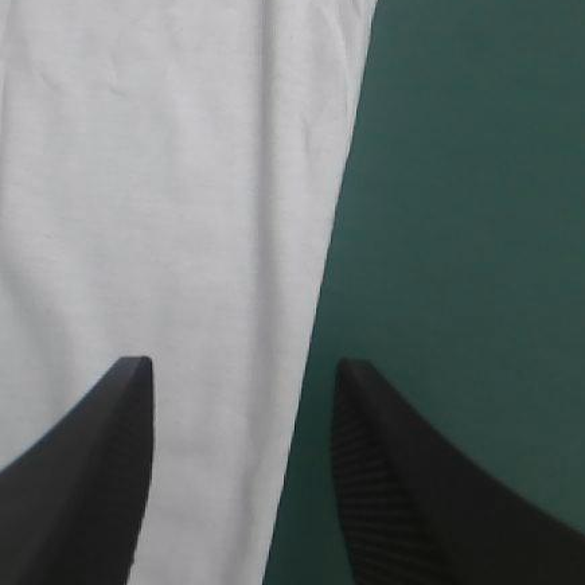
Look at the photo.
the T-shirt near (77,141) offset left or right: left 7 centimetres
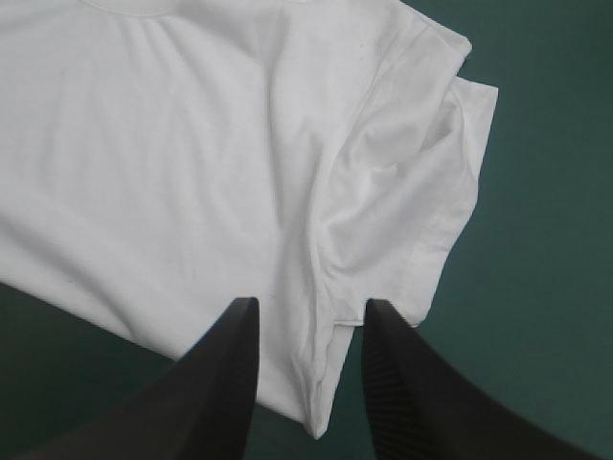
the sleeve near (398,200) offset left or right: right 6 centimetres
